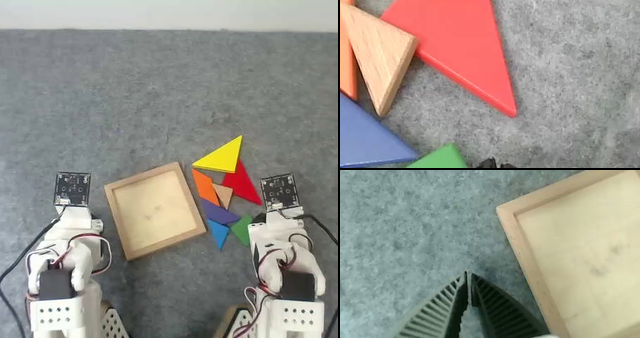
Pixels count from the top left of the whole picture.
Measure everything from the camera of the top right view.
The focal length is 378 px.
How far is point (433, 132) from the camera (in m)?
0.151
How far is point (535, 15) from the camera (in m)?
0.167
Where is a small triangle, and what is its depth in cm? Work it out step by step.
Position in the image: (382, 52)
Opposite edges: (356, 60), (415, 38)
Apparent size = sqrt((415 - 356)**2 + (60 - 38)**2) = 63 px
Actual size ~ 2.4 cm
Depth = focal length * actual size / apparent size = 378 * 2.4 / 63 = 14.4 cm
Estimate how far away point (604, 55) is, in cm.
16.6
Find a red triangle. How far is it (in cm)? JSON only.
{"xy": [457, 27], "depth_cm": 15.9}
